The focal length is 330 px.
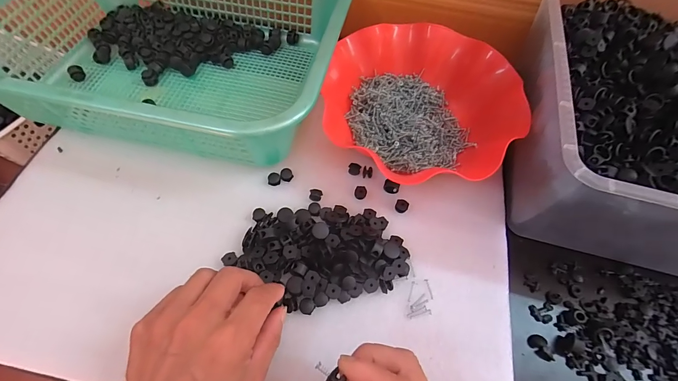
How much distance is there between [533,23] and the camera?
0.401 m

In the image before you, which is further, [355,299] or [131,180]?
[131,180]

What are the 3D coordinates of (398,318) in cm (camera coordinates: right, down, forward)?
(5.5, 11.7, 29.9)

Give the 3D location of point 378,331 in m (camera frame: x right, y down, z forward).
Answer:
(0.036, 0.127, 0.293)

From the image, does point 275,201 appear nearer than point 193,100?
Yes

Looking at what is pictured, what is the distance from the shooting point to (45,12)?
1.337 feet

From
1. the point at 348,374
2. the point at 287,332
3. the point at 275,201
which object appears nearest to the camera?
the point at 348,374

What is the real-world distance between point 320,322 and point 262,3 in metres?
0.427

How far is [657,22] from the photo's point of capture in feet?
1.156

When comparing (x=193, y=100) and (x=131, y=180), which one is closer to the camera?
(x=131, y=180)

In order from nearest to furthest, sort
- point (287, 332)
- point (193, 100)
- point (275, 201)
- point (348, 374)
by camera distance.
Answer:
point (348, 374) < point (287, 332) < point (275, 201) < point (193, 100)

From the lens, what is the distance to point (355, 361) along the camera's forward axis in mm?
206

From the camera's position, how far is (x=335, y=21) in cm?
34.7

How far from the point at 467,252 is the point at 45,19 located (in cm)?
57.4

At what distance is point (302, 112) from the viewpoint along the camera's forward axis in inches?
11.08

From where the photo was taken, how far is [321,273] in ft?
0.997

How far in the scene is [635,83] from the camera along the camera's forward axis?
33.2 cm

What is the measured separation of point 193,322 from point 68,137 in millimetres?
309

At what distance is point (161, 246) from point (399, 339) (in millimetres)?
243

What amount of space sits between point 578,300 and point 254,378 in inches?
12.27

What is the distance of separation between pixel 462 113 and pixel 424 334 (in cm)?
26.7

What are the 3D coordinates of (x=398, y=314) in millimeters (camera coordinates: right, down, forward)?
(54, 114, 301)

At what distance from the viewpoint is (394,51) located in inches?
16.47
